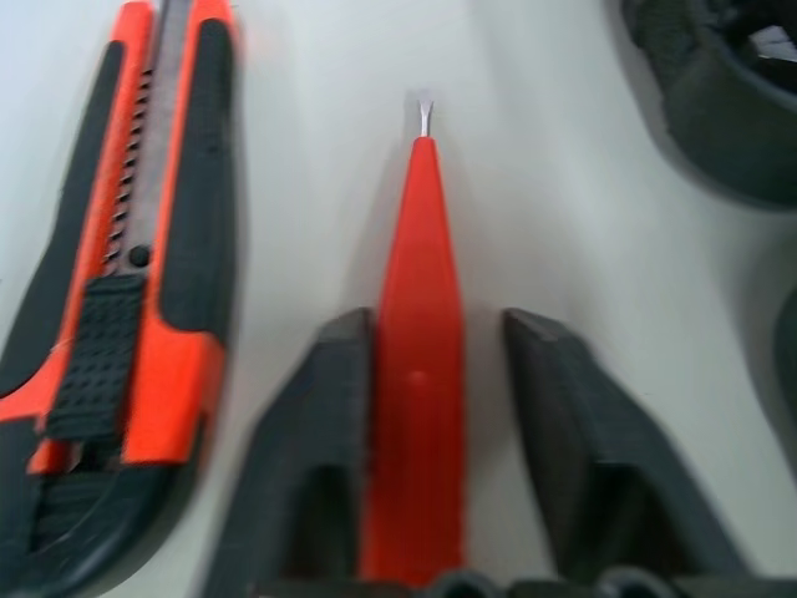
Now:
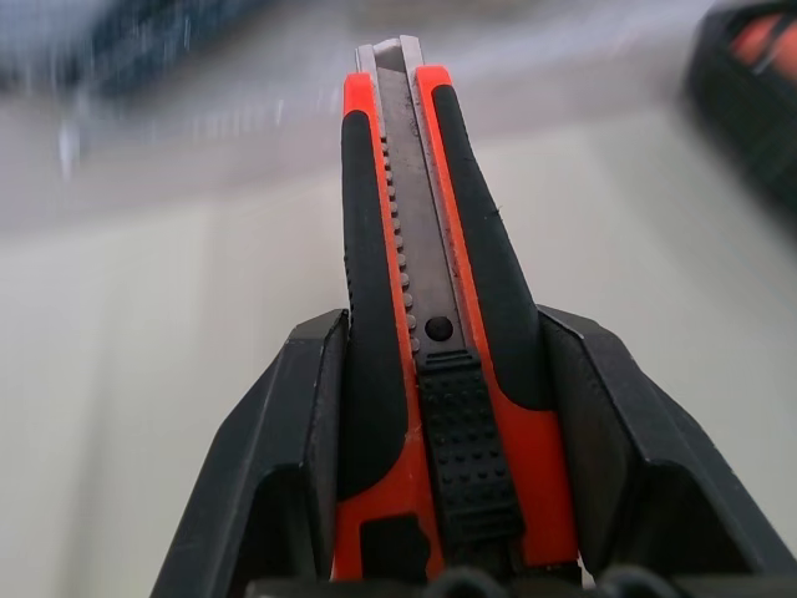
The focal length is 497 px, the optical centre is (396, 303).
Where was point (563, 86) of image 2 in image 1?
out of view
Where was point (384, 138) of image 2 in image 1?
moved
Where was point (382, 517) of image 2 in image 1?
moved
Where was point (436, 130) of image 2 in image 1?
moved
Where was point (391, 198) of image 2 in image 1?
moved
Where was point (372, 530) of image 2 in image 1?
moved
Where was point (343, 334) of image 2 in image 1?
on the gripper
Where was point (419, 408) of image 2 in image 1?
moved
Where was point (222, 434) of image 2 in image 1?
on the gripper
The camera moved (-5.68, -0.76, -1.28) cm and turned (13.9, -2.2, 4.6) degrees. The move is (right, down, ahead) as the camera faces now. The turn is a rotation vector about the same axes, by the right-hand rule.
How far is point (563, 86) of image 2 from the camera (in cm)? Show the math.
Same point in image 1: out of view, so can't triangulate
Estimated depth: about 20.7 cm
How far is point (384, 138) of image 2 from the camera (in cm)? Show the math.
Same point in image 1: it moved, so can't triangulate
Estimated depth: about 12.0 cm
